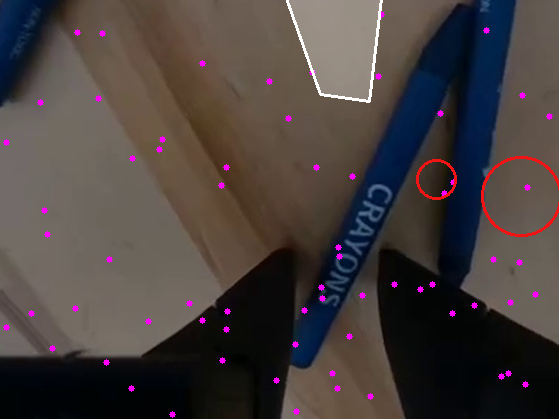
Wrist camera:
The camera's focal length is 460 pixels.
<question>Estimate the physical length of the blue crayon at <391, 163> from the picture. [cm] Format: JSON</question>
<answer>{"value_cm": 9}</answer>
